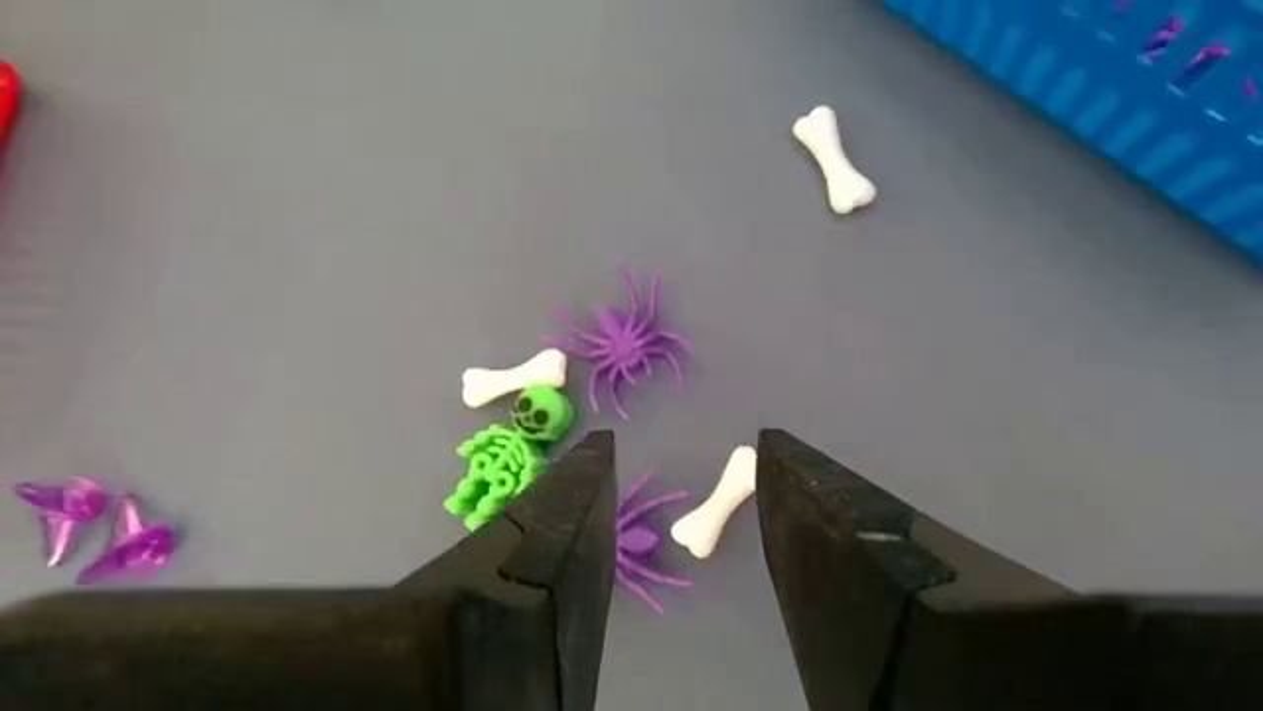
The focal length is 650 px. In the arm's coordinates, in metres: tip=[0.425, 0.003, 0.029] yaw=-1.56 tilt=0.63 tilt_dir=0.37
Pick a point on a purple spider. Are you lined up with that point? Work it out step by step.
Purple spider: pixel (642, 538)
Where the gripper would land, going straight down: (717, 469)
Gap right in the image: about -0.016 m
Gap up in the image: about -0.014 m
Image right, in the arm's axes = (cos(yaw), sin(yaw)) = (cos(-1.56), sin(-1.56)) = (0.011, -1.000)
Image up, in the arm's axes = (-sin(yaw), cos(yaw)) = (1.000, 0.011)
Move = gap right * image right + gap up * image up = -0.016 * (0.011, -1.000) + (-0.014) * (1.000, 0.011) = (-0.014, 0.016) m
Target = tip + move = (0.425, 0.003) + (-0.014, 0.016) = (0.411, 0.019) m
Distance to move = sqrt((-0.014)^2 + 0.016^2) = 0.021 m
Lined up (within 0.02 m)? 0.021 >= 0.02, so no
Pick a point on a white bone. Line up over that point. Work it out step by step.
White bone: pixel (715, 502)
Where the gripper would land, going straight down: (717, 469)
Gap right in the image: about -0.001 m
Gap up in the image: about -0.006 m
Image right, in the arm's axes = (cos(yaw), sin(yaw)) = (cos(-1.56), sin(-1.56)) = (0.011, -1.000)
Image up, in the arm's axes = (-sin(yaw), cos(yaw)) = (1.000, 0.011)
Move = gap right * image right + gap up * image up = -0.001 * (0.011, -1.000) + (-0.006) * (1.000, 0.011) = (-0.006, 0.001) m
Target = tip + move = (0.425, 0.003) + (-0.006, 0.001) = (0.419, 0.004) m
Distance to move = sqrt((-0.006)^2 + 0.001^2) = 0.006 m
Lined up to begin with (within 0.02 m)? 0.006 < 0.02, so yes
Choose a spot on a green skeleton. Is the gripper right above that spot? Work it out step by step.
Green skeleton: pixel (502, 459)
Where the gripper would land, going straight down: (717, 469)
Gap right in the image: about -0.045 m
Gap up in the image: about 0.002 m
Image right, in the arm's axes = (cos(yaw), sin(yaw)) = (cos(-1.56), sin(-1.56)) = (0.011, -1.000)
Image up, in the arm's axes = (-sin(yaw), cos(yaw)) = (1.000, 0.011)
Move = gap right * image right + gap up * image up = -0.045 * (0.011, -1.000) + 0.002 * (1.000, 0.011) = (0.002, 0.045) m
Target = tip + move = (0.425, 0.003) + (0.002, 0.045) = (0.427, 0.048) m
Distance to move = sqrt(0.002^2 + 0.045^2) = 0.045 m
Lined up (within 0.02 m)? 0.045 >= 0.02, so no
